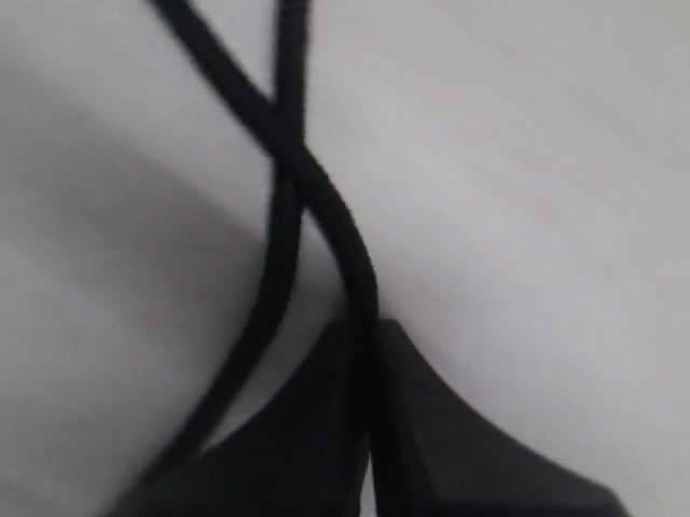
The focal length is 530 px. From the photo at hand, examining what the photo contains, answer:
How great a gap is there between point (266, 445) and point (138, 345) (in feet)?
0.159

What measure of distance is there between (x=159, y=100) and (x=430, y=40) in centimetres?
5.2

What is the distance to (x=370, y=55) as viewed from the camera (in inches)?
4.02

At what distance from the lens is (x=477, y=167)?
11.1cm

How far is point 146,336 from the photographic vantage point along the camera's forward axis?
0.105m

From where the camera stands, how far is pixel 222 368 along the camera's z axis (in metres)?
0.109

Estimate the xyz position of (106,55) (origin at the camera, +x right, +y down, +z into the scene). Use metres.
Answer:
(-0.041, -0.032, 0.093)

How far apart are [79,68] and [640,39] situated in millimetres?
111

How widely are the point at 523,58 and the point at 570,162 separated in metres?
0.024

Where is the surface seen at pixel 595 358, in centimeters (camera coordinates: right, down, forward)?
(5.9, 2.8, 12.5)

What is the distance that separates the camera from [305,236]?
0.104 meters

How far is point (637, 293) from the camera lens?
12.4 cm

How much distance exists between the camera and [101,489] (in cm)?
11.0

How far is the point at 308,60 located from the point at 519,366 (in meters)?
0.081

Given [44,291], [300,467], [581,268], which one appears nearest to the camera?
[300,467]

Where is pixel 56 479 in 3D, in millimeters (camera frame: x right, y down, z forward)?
(-58, 49, 108)

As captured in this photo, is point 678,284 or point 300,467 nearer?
point 300,467

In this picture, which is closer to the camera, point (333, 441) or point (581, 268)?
point (333, 441)

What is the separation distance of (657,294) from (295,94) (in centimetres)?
9.5

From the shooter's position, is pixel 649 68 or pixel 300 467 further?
pixel 649 68

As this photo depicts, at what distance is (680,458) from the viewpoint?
5.35 inches

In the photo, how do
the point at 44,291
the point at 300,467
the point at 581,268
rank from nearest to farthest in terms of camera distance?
the point at 300,467 → the point at 44,291 → the point at 581,268

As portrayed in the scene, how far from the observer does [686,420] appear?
134 millimetres
